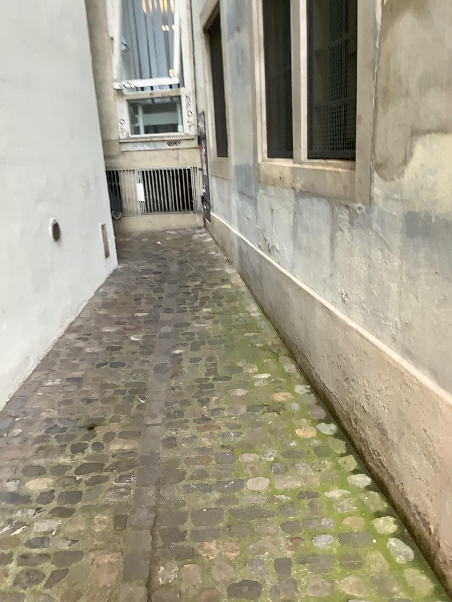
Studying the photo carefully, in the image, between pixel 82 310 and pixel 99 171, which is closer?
pixel 82 310

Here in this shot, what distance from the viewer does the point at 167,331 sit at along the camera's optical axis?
11.1ft

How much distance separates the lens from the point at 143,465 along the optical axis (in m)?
2.12

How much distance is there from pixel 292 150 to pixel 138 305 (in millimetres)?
1758

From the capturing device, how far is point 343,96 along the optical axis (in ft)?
6.70

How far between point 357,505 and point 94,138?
13.1 feet

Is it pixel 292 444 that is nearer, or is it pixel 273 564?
pixel 273 564

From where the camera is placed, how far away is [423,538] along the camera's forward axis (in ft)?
5.26

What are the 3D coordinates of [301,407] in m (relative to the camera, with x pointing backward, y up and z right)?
(-2.47, -0.55, 0.37)

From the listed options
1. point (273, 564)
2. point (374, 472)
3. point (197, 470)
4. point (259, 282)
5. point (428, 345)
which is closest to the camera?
point (428, 345)

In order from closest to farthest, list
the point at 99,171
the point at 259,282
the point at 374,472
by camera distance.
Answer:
1. the point at 374,472
2. the point at 259,282
3. the point at 99,171

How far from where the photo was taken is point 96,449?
7.33 ft

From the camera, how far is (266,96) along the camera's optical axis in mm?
3189

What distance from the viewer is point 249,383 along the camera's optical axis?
269cm

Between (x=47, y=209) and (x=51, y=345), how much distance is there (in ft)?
2.91

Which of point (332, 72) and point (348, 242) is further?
point (332, 72)

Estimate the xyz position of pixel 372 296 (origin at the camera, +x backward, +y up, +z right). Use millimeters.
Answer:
(-1856, -7, 543)

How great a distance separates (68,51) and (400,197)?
3.34 metres

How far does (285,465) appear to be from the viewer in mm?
2064

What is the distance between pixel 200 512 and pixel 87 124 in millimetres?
3606

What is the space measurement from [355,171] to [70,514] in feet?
5.45

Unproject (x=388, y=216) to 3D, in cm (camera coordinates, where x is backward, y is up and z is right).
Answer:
(-165, 26, 54)

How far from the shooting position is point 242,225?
3984 millimetres
